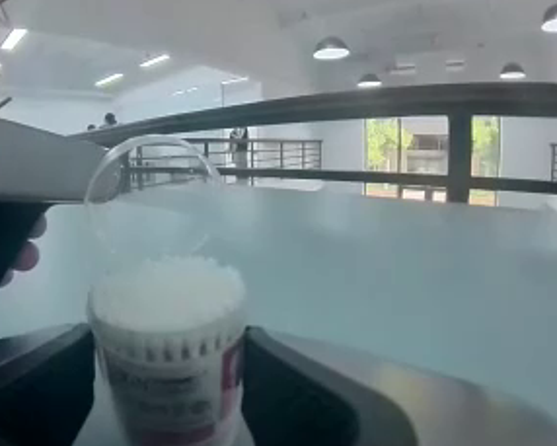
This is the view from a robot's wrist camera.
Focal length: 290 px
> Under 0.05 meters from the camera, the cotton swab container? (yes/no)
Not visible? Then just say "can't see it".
no
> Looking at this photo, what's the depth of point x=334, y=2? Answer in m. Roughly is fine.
approximately 4.3 meters
